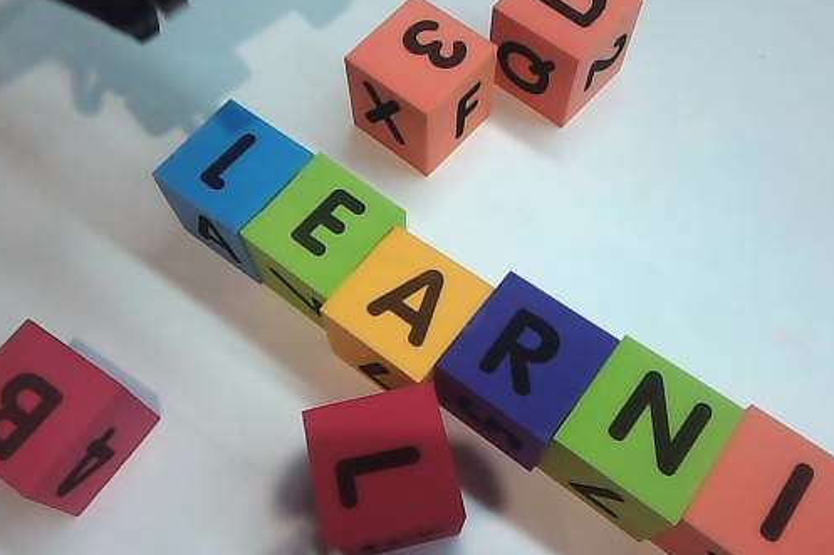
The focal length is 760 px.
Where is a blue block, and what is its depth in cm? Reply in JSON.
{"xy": [235, 163], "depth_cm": 33.0}
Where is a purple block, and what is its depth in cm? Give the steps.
Pixel: (519, 368)
Edge pixels: (477, 429), (560, 303)
Size in pixels = sqrt((560 - 477)^2 + (429 - 303)^2) = 151 px
True size ≈ 6.2 cm
Depth = focal length * true size / size in pixels = 760 * 6.2 / 151 = 31.2 cm
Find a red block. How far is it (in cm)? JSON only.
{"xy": [41, 414], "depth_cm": 28.7}
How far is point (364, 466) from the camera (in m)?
0.273
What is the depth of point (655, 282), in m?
0.353
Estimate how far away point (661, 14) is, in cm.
42.0
